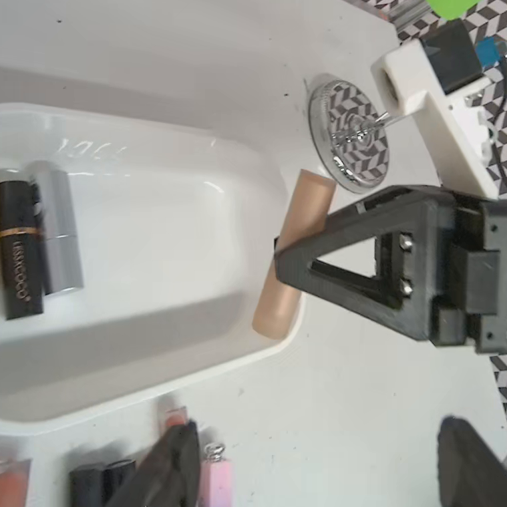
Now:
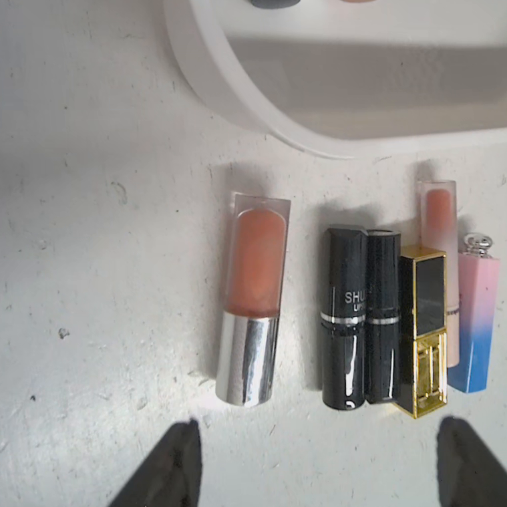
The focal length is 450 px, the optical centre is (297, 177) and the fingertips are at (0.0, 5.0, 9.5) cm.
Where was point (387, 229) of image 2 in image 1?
[128, 459]
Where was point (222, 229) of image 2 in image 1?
out of view
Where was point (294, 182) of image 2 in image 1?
[42, 440]
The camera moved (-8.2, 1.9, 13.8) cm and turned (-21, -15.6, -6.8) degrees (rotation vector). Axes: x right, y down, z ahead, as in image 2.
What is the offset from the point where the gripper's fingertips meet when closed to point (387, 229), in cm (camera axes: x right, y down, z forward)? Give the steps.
Match in image 1: (128, 459)
Lens distortion: small
Corrected for the turn = (128, 459) rotated by (21, 15.6, 6.8) degrees = (254, 244)
Disparity in x = 254 - 387 = -133 px
Pixels from centre = 254 - 297 = -43 px
Depth = (focal length · move right - pixels from centre · move ahead) / disparity = (450 · (-8.2) - (-43) · 13.8) / (-133) = (-3690 - (-593.4)) / (-133) = -3096.6 / (-133) = 23.3 cm
Right of the camera ≈ 4.7 cm
Down from the camera ≈ 2.5 cm
From the fingertips = (right, down, depth) - fingertips = (4.7, 2.5, 23.3) - (0.0, 5.0, 9.5) = (4.7, -2.5, 13.8) cm
Between the fingers? no
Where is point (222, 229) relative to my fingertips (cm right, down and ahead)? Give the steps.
Match in image 1: out of view, so can't triangulate
Depth by eye ≈ 19.0 cm
Right of the camera = (x - centre x) · depth / focal length = (222 - 297) · 19.0 / 450 = -3.2 cm
Down from the camera = (y - centre y) · depth / focal length = (229 - 177) · 19.0 / 450 = 2.2 cm
From the fingertips = (right, down, depth) - fingertips = (-3.2, 2.2, 19.0) - (0.0, 5.0, 9.5) = (-3.2, -2.8, 9.5) cm
Between the fingers? no
